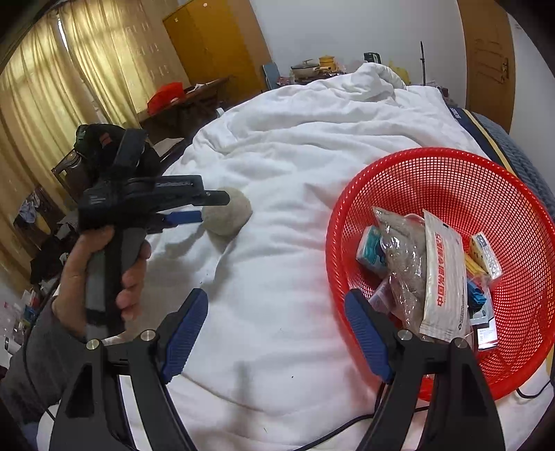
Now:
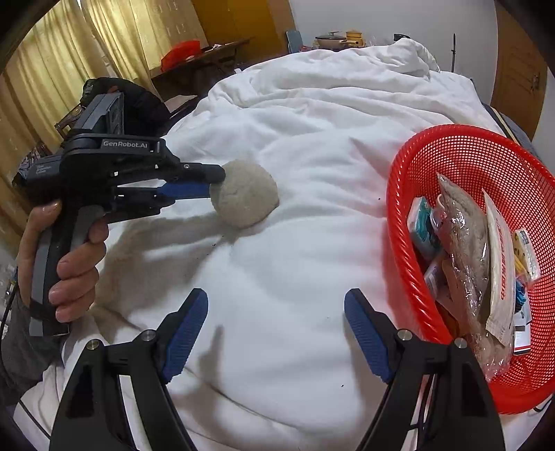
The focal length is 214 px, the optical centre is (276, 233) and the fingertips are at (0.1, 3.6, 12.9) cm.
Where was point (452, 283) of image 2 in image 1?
[397, 296]
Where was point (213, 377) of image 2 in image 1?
[202, 377]
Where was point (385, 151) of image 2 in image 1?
[334, 190]
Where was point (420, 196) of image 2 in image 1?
[370, 224]
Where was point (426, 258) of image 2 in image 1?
[380, 277]
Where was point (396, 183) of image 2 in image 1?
[335, 223]
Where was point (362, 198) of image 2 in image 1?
[313, 236]
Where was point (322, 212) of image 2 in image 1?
[276, 252]
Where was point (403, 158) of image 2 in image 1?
[344, 198]
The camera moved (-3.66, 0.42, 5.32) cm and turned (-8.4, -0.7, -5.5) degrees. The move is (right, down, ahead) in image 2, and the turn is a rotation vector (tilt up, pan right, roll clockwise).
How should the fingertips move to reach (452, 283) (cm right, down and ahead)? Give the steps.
Match in image 1: (397, 296)
Lens distortion: too large to triangulate
Depth: about 13.4 cm
Right of the camera: about 15.1 cm
Down from the camera: about 4.3 cm
From the fingertips = (right, down, depth) - fingertips = (15.1, 4.3, 13.4) - (0.1, 3.6, 12.9) = (15.0, 0.7, 0.5) cm
Would closing now pinch that exact spot? no
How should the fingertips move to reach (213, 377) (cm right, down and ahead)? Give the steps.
Match in image 1: (202, 377)
Lens distortion: too large to triangulate
Depth: about 11.1 cm
Right of the camera: about -4.1 cm
Down from the camera: about 9.4 cm
From the fingertips = (right, down, depth) - fingertips = (-4.1, 9.4, 11.1) - (0.1, 3.6, 12.9) = (-4.2, 5.8, -1.8) cm
Would closing now pinch that exact spot? no
